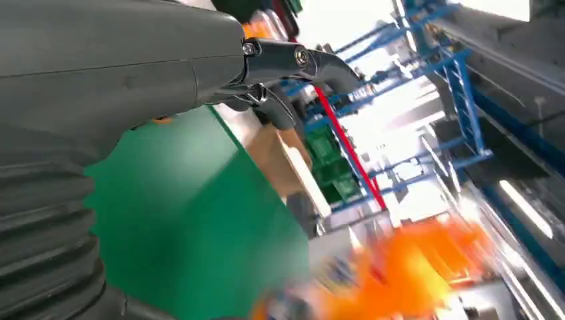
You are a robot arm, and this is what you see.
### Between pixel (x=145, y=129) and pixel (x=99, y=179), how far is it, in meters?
0.153 m

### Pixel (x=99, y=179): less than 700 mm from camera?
yes

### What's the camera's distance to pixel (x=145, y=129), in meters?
0.524 m

